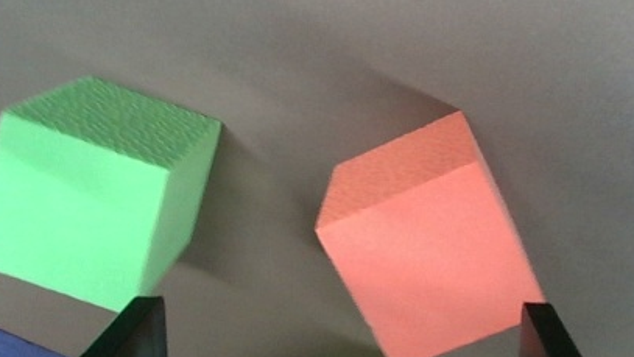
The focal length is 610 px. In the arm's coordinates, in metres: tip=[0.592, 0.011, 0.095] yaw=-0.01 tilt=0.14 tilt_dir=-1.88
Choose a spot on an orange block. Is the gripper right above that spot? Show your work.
Orange block: pixel (416, 229)
Going straight down, the gripper lands at: (354, 269)
Error right in the picture ≈ 0.020 m
Error up in the picture ≈ 0.012 m
Picture right, in the arm's axes = (cos(yaw), sin(yaw)) = (cos(-0.01), sin(-0.01)) = (1.000, -0.010)
Picture up, in the arm's axes = (-sin(yaw), cos(yaw)) = (0.010, 1.000)
Move = error right × picture right + error up × picture up = 0.020 × (1.000, -0.010) + 0.012 × (0.010, 1.000) = (0.020, 0.012) m
New position = tip + move = (0.592, 0.011) + (0.020, 0.012) = (0.612, 0.023) m
Distance to move = √(0.020² + 0.012²) = 0.023 m
Lined up (within 0.02 m)? 0.023 ≥ 0.02, so no
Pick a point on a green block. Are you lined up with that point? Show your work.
Green block: pixel (98, 170)
Going straight down, the gripper lands at: (354, 269)
Error right in the picture ≈ -0.082 m
Error up in the picture ≈ 0.035 m
Picture right, in the arm's axes = (cos(yaw), sin(yaw)) = (cos(-0.01), sin(-0.01)) = (1.000, -0.010)
Picture up, in the arm's axes = (-sin(yaw), cos(yaw)) = (0.010, 1.000)
Move = error right × picture right + error up × picture up = -0.082 × (1.000, -0.010) + 0.035 × (0.010, 1.000) = (-0.082, 0.036) m
New position = tip + move = (0.592, 0.011) + (-0.082, 0.036) = (0.510, 0.047) m
Distance to move = √((-0.082)² + 0.036²) = 0.090 m
Lined up (within 0.02 m)? 0.090 ≥ 0.02, so no
